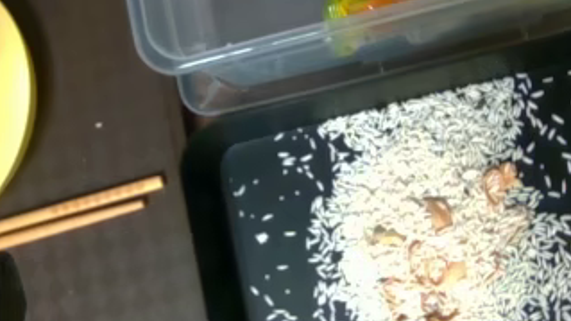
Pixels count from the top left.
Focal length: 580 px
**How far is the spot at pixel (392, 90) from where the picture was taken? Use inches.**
13.0 in

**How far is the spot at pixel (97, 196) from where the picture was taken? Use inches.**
14.3 in

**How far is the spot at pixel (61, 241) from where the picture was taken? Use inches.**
14.5 in

